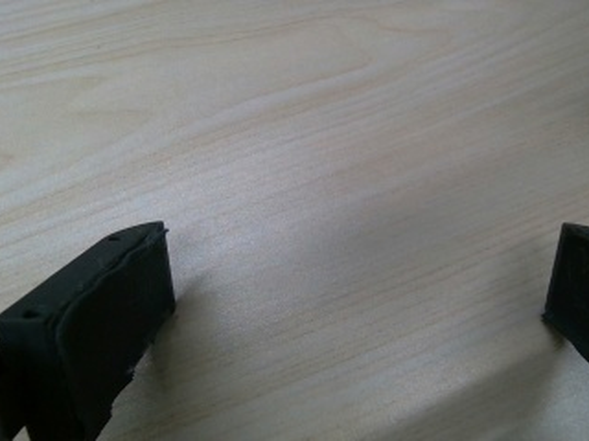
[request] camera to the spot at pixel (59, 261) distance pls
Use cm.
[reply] around 11.0 centimeters
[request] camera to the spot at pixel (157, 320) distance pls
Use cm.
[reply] around 8.4 centimeters
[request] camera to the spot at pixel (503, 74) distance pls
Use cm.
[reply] around 13.0 centimeters
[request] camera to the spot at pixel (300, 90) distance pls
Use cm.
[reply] around 13.1 centimeters
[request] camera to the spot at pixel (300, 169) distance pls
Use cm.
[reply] around 11.8 centimeters
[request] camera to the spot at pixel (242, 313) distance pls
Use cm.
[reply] around 10.0 centimeters
